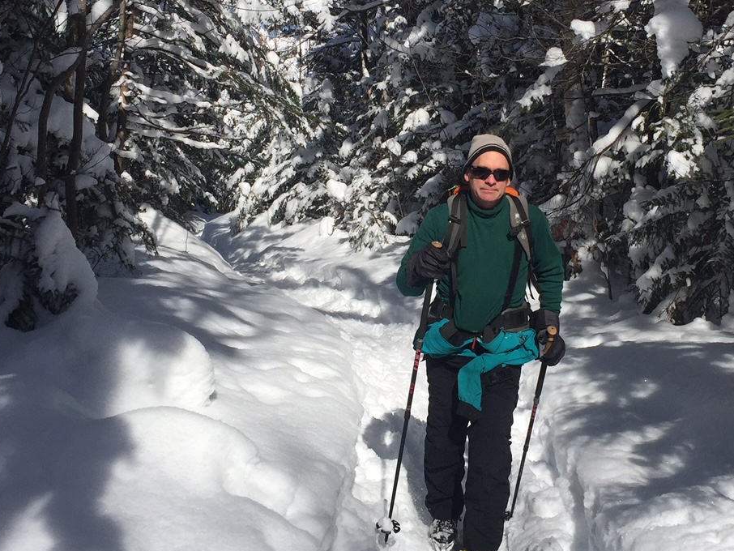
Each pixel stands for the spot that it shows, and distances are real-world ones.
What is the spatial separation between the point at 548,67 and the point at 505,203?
184 inches

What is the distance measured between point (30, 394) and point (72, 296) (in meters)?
1.64

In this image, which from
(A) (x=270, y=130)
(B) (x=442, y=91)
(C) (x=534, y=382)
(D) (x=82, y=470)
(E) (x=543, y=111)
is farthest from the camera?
(A) (x=270, y=130)

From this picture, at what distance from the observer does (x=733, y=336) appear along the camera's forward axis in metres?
7.34

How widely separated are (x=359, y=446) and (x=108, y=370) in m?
2.22

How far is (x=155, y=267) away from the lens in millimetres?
12531

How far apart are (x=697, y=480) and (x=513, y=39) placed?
6728 millimetres

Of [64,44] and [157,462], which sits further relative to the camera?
[64,44]

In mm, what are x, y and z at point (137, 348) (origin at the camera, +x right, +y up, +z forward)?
(-1646, -504, 5225)

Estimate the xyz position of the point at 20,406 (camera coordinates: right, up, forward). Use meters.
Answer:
(-1.97, -0.72, 4.25)

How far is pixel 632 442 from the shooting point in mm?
5313

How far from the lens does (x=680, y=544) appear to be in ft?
11.5

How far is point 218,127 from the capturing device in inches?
610

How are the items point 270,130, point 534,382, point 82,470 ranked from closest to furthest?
point 82,470, point 534,382, point 270,130

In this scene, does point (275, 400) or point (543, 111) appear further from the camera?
point (543, 111)

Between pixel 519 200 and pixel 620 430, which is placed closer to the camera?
pixel 519 200

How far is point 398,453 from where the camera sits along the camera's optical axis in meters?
6.13

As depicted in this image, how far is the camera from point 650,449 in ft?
16.9

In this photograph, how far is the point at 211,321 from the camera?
8.39 metres

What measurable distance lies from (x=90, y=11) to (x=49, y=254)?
3.47 meters

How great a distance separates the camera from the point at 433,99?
15.9m

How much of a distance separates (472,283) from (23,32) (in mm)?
5738

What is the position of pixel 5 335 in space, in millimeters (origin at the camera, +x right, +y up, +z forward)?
(-2797, -434, 5717)
